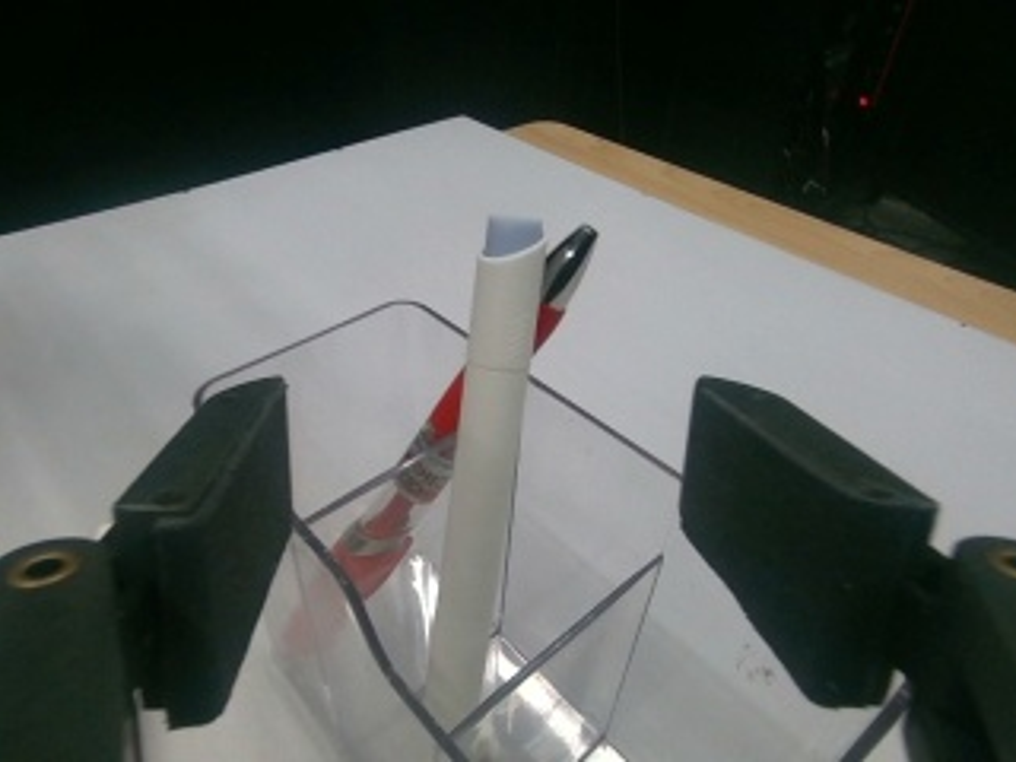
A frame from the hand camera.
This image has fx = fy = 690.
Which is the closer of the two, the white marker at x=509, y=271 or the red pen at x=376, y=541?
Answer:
white marker
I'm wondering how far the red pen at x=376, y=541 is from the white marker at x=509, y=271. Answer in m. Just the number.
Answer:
0.07
